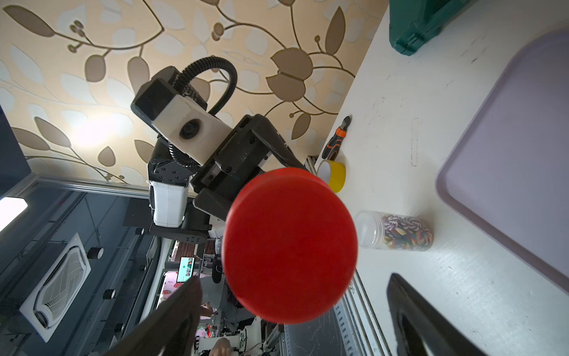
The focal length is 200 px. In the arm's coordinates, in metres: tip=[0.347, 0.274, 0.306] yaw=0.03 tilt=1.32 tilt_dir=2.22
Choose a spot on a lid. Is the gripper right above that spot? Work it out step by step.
Lid: at (289, 243)
Going straight down, the gripper lands at: (290, 287)
Error right in the picture ≈ 0.005 m
Error up in the picture ≈ 0.018 m
Picture right, in the arm's axes = (cos(yaw), sin(yaw)) = (cos(0.03), sin(0.03)) = (1.000, 0.030)
Picture up, in the arm's axes = (-sin(yaw), cos(yaw)) = (-0.030, 1.000)
Move = error right * picture right + error up * picture up = 0.005 * (1.000, 0.030) + 0.018 * (-0.030, 1.000) = (0.004, 0.018) m
Target = tip + move = (0.347, 0.274) + (0.004, 0.018) = (0.351, 0.292) m
Length of the move = sqrt(0.004^2 + 0.018^2) = 0.018 m
Lined up (within 0.02 m)? 0.018 < 0.02, so yes
